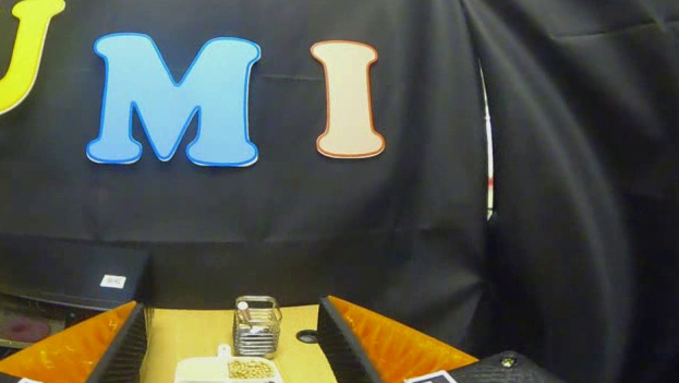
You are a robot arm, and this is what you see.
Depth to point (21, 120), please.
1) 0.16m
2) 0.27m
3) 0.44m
3) 0.44m
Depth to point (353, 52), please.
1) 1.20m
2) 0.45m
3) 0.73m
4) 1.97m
3) 0.73m
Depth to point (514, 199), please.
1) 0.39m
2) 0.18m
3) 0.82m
3) 0.82m
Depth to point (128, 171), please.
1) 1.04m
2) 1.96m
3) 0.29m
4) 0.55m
4) 0.55m
